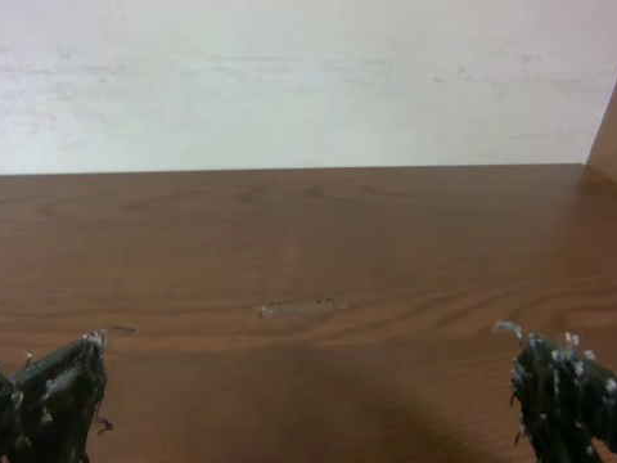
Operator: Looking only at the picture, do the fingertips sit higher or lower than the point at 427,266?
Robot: lower
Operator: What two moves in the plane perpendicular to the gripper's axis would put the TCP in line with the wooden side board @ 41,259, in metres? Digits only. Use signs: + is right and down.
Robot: (-0.265, 0.131)
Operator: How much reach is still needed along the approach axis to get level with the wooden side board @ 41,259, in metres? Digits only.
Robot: 0.298
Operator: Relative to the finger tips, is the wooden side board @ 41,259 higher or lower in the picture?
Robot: higher
